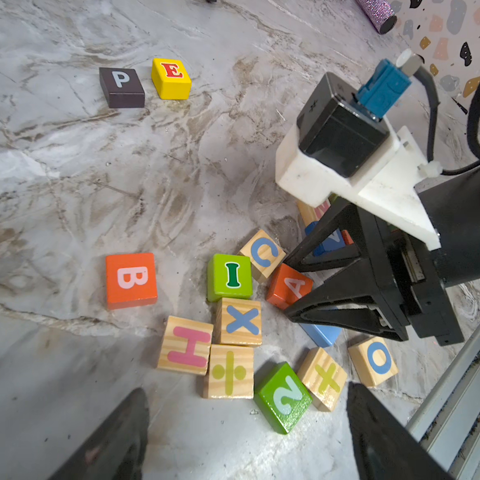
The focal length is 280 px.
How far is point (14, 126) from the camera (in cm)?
20.1
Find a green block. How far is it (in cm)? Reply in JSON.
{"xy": [282, 396], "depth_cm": 18.1}
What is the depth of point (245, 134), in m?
0.294
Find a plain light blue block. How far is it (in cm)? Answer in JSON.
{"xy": [323, 334], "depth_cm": 21.5}
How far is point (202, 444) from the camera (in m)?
0.166
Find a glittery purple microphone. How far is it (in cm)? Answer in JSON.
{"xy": [384, 10], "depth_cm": 55.4}
